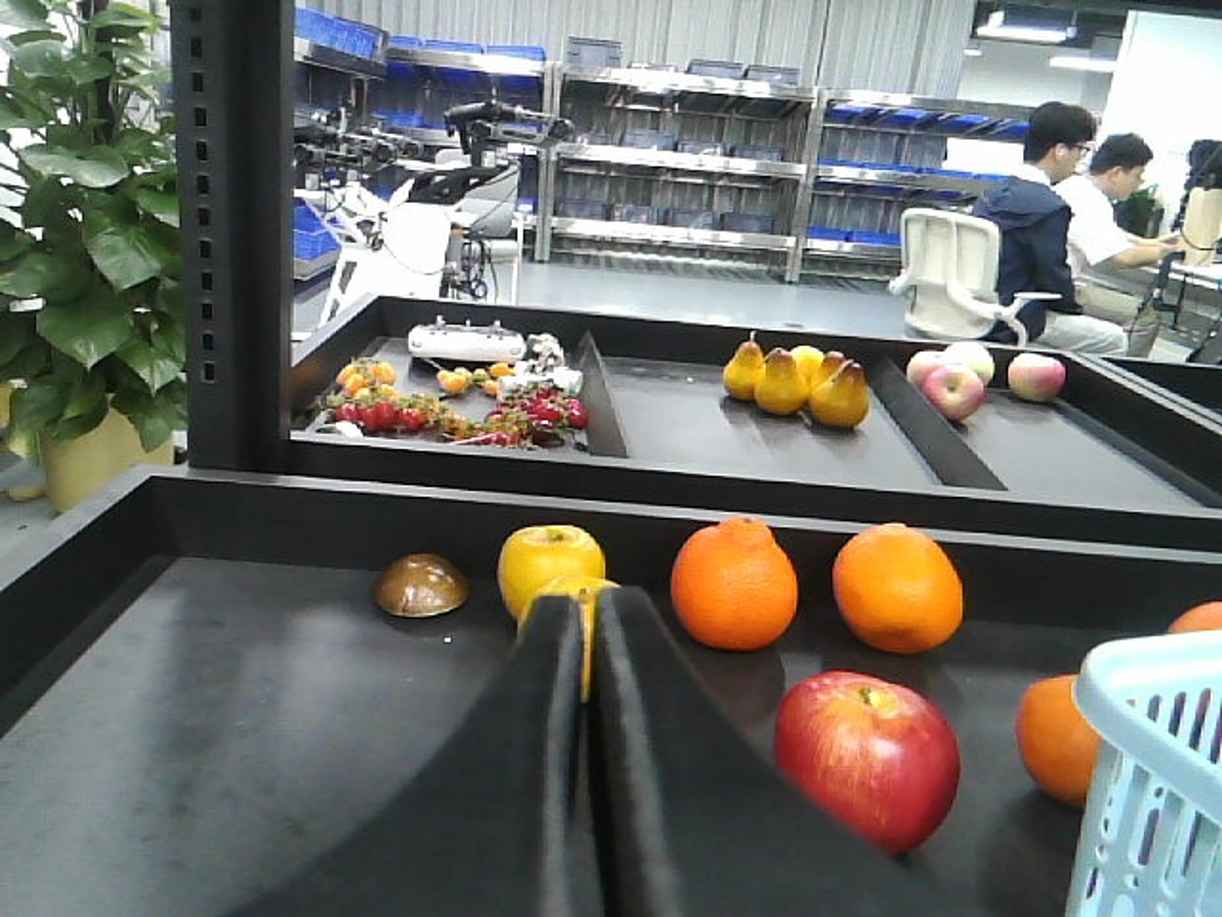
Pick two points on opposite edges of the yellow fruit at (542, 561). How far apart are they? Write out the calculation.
True span ≈ 8.3 cm
Endpoints: (499, 582), (592, 538)
Span in pixels = √((592 - 499)² + (582 - 538)²) = 103 px
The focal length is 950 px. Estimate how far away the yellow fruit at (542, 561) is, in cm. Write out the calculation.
Distance = focal length · true span / span in pixels = 950 · 8.3 / 103 = 76.6 cm
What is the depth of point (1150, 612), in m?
0.860
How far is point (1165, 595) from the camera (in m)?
0.856
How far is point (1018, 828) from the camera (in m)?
0.598
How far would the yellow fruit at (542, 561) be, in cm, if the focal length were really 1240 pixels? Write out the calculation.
Distance = focal length · true span / span in pixels = 1240 · 8.3 / 103 = 99.9 cm
